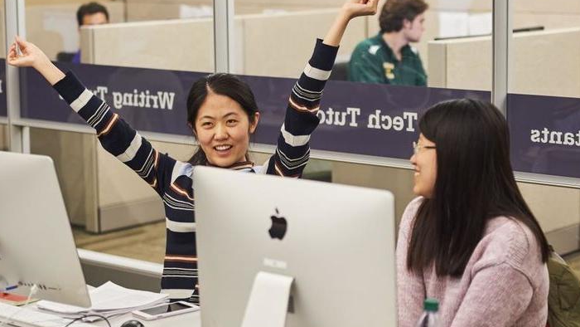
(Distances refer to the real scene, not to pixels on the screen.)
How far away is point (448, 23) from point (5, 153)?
3.41 metres

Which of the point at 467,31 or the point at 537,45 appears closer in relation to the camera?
the point at 537,45

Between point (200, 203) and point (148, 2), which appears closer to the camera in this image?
point (200, 203)

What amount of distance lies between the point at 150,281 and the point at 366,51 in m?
1.38

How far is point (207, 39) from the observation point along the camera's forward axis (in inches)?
177

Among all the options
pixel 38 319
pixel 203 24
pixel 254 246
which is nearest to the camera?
pixel 254 246

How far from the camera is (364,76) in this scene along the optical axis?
406 centimetres

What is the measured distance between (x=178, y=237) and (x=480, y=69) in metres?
1.36

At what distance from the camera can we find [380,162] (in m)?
3.84

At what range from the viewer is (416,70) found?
3.97 meters

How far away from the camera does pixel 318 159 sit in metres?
4.07

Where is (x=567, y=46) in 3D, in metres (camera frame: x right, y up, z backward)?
(0.95, 0.40, -3.64)

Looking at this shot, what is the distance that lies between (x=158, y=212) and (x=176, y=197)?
210 cm

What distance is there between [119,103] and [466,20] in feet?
5.53

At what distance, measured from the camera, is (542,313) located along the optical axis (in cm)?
228

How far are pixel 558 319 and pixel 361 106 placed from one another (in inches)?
61.2

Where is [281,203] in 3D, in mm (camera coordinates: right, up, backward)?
(-17, -77, -2034)

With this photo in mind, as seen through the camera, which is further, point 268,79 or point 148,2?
point 148,2

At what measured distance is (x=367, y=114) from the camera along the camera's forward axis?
152 inches

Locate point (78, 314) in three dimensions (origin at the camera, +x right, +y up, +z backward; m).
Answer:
(-0.55, -0.40, -2.78)

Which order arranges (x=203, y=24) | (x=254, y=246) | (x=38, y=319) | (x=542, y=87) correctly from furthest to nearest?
(x=203, y=24) > (x=542, y=87) > (x=38, y=319) > (x=254, y=246)

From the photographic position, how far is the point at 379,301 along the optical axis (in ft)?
6.33

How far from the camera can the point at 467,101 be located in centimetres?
227
